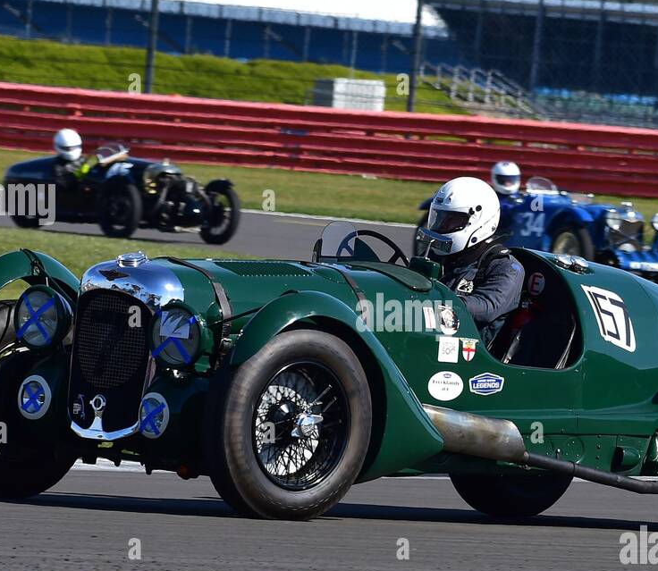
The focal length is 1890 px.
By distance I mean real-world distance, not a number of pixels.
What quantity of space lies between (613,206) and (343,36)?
38948mm

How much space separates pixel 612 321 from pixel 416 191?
18241mm

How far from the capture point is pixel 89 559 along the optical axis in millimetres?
6831

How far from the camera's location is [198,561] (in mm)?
6889

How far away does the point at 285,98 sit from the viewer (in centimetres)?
4393

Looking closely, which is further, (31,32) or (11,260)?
(31,32)

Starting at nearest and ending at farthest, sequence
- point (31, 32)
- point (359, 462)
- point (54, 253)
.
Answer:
1. point (359, 462)
2. point (54, 253)
3. point (31, 32)

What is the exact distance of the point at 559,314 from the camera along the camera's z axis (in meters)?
8.47

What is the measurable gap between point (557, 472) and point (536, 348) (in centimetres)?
64

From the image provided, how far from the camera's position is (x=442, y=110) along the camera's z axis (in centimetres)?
3140

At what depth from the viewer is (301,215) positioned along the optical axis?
23818 mm

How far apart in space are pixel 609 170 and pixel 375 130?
11.6 feet

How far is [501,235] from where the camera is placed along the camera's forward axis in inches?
339

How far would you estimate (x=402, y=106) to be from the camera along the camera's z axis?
149 feet

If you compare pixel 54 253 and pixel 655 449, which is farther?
pixel 54 253

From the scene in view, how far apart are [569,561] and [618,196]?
19.3 metres

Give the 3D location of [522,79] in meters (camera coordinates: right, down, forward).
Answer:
(4.49, -4.79, 44.01)

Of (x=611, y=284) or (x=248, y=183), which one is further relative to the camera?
(x=248, y=183)

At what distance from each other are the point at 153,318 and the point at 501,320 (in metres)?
1.71

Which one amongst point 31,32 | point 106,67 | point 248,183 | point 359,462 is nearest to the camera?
point 359,462

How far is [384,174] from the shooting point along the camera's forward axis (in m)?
27.6

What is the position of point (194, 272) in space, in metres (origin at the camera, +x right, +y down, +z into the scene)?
(-0.55, -0.05, 7.82)

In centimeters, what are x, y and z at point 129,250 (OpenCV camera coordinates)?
(-199, -35, 1904)
